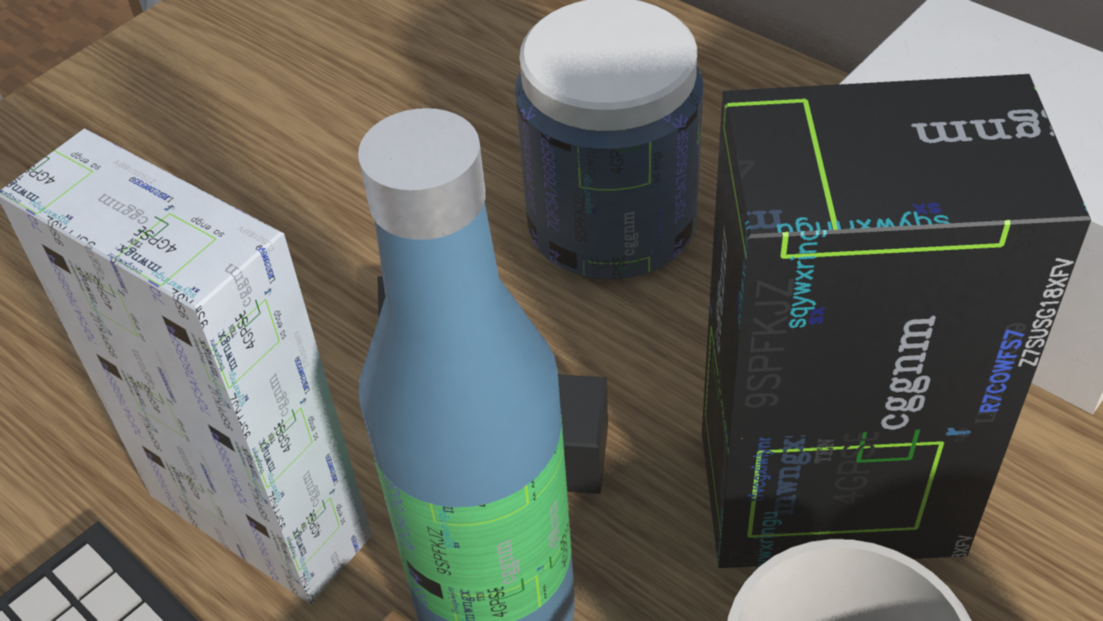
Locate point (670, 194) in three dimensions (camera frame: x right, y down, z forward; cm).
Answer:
(5.2, -5.1, 56.6)

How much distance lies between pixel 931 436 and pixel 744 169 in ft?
0.405

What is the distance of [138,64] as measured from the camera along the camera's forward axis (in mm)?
727

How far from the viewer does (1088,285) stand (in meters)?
0.497

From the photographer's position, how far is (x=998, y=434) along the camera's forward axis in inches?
17.23

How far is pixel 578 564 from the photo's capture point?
1.656ft

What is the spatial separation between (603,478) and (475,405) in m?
0.177

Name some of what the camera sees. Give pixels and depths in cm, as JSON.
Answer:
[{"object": "jar", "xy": [610, 136], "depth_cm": 53.4}]

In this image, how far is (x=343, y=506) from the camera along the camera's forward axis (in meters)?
0.488

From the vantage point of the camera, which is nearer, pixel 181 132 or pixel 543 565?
pixel 543 565

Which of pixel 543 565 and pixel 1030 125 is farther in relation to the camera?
pixel 543 565

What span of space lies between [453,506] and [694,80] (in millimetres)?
238

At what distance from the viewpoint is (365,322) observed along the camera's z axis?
1.943 ft

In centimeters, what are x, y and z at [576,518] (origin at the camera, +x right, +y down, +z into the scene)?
(1.0, 8.3, 51.9)

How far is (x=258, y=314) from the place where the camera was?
0.395 metres

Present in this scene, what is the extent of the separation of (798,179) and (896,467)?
12.8 centimetres

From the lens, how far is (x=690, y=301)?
591 millimetres

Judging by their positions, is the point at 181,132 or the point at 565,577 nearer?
the point at 565,577
